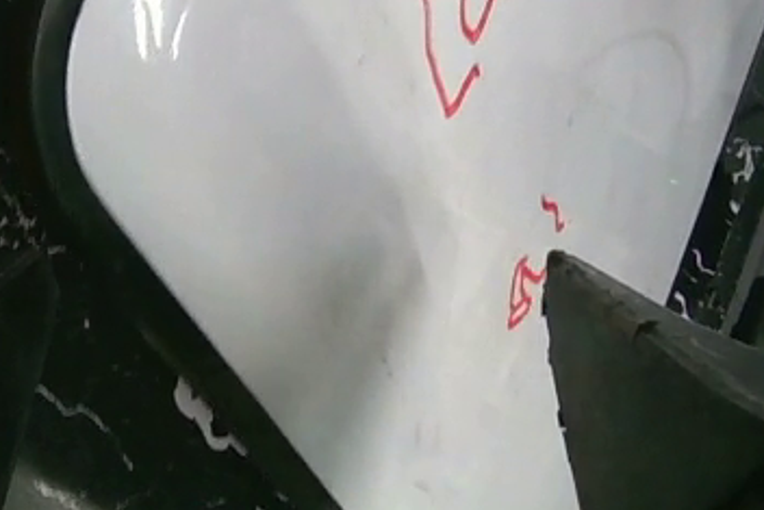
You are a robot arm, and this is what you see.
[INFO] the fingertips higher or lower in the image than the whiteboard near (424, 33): lower
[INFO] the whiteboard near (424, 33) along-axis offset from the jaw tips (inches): 1.5
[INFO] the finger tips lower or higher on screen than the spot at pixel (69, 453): higher
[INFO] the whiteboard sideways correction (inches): right: 1.0
